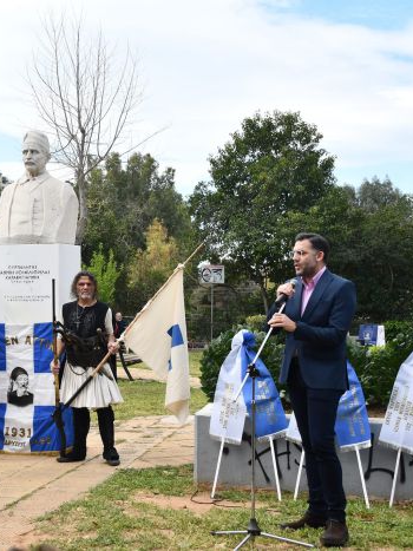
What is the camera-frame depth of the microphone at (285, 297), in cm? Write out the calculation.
Opposite edges: (294, 278), (276, 307)
True size across the view ~ 21.8 cm
Apparent size = sqrt((294 - 276)**2 + (307 - 278)**2) = 34 px
Focal length ~ 780 px
Distance = focal length * true size / apparent size = 780 * 21.8 / 34 = 500.1 cm
